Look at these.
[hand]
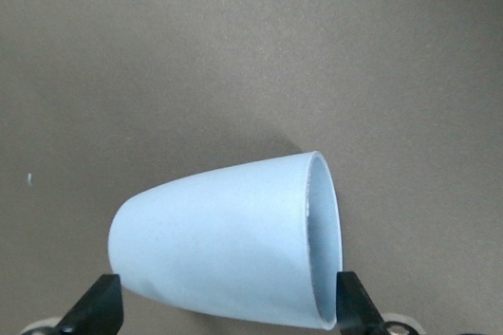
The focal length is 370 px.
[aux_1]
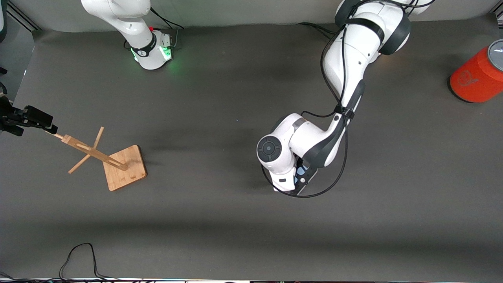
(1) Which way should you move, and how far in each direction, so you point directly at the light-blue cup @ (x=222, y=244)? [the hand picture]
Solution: Correction is 0.2 cm left and 2.8 cm up.
